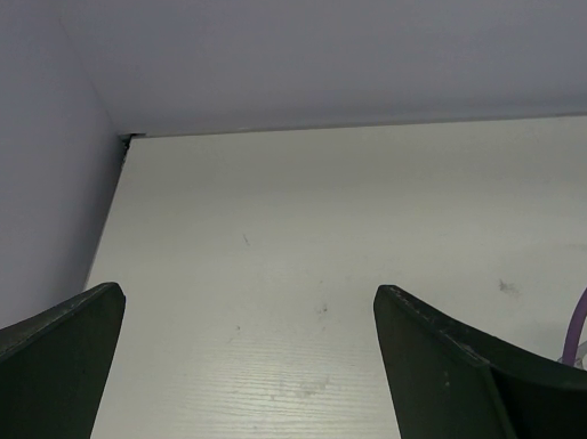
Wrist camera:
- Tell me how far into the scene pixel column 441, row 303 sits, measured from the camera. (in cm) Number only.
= 47.4
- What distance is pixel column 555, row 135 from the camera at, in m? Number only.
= 0.605
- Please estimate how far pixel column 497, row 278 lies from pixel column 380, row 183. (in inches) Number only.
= 7.1
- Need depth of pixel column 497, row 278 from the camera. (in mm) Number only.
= 486
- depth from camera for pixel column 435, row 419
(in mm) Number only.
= 98
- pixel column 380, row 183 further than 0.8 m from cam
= No
